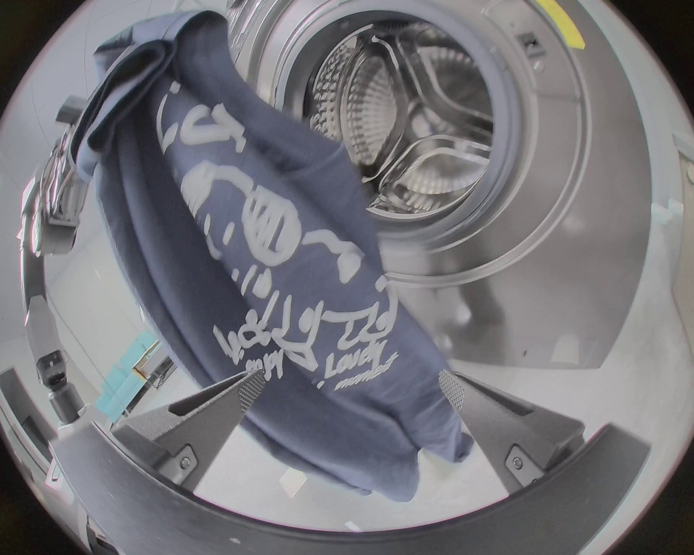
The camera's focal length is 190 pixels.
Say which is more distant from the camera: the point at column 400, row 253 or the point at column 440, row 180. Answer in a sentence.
That's the point at column 440, row 180.
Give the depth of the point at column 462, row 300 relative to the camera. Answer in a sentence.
The depth is 25.2 cm.
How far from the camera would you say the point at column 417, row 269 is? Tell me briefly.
Estimated at 27.6 cm.
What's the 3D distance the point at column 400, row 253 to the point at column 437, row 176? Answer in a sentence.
It comes to 29.5 cm.
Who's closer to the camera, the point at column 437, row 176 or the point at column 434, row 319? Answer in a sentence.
That's the point at column 434, row 319.
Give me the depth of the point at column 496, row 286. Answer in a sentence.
The camera is 20.3 cm from the point at column 496, row 286.
